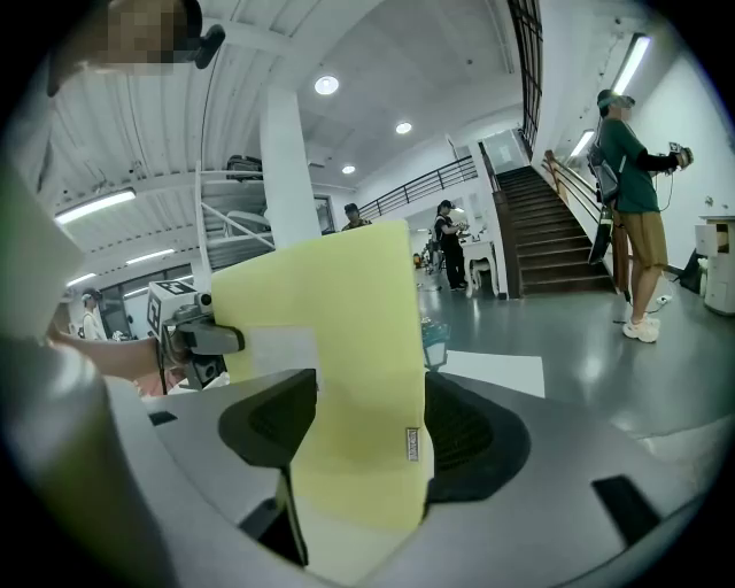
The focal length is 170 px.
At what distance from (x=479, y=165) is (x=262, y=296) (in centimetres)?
273.7

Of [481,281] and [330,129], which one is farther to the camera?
[330,129]

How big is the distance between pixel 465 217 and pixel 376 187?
4044mm

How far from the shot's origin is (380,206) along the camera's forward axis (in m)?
7.209

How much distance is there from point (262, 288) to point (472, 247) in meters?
2.559

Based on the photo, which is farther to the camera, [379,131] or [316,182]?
[316,182]

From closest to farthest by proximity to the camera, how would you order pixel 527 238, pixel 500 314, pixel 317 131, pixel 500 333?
1. pixel 500 333
2. pixel 500 314
3. pixel 527 238
4. pixel 317 131

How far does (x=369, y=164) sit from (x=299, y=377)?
27.754 ft

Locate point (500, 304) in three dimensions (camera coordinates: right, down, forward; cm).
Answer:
(155.8, 21.0, 179.9)

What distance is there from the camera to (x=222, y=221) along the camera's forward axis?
138.5cm

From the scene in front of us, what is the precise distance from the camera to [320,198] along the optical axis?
7.097 meters

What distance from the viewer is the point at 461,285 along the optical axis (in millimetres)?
2923

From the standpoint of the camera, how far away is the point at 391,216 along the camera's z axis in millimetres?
7039

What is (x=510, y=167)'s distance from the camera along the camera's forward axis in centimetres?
389.6

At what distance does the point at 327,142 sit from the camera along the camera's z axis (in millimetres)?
4927

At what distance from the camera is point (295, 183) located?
96.6 cm

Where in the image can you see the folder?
(334, 343)

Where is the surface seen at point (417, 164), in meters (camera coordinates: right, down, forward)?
(1.780, -4.611, 5.636)
